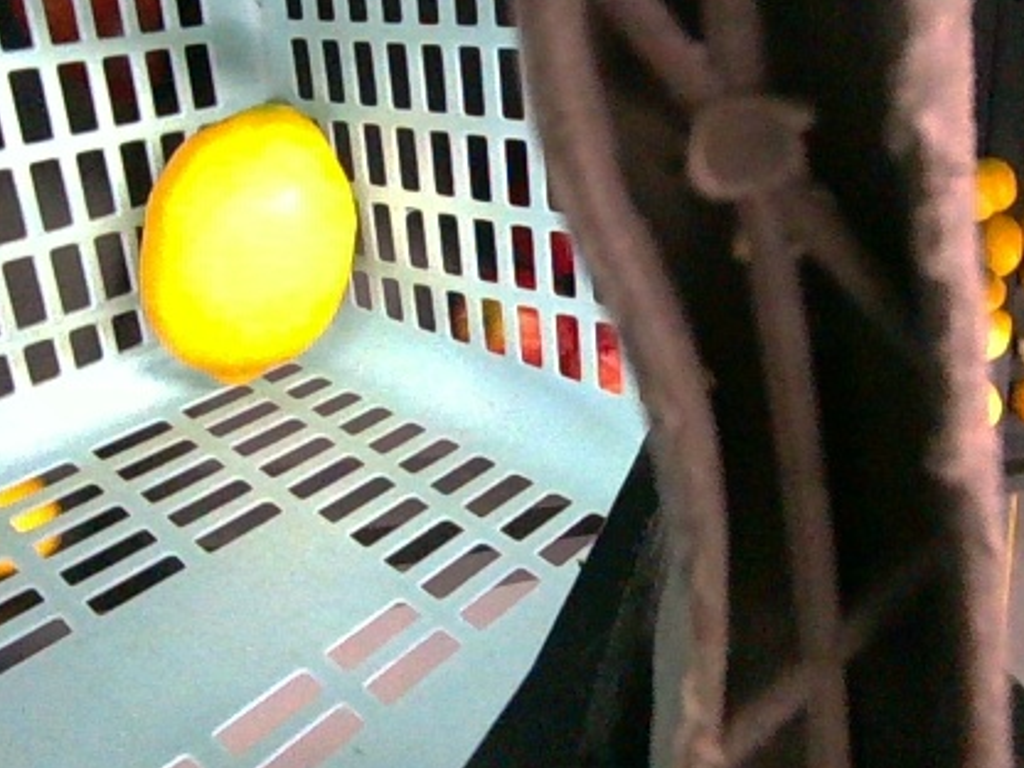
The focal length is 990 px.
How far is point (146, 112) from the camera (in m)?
0.299
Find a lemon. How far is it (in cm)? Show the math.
Pixel: (249, 217)
Opposite edges: (192, 138), (300, 354)
Size in the image = √((300 − 192)² + (354 − 138)²) = 241 px
Physical size ≈ 7.7 cm
Distance = focal length × physical size / size in the image = 990 × 7.7 / 241 = 31.6 cm
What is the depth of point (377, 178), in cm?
31.6
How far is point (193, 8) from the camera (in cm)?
30.5
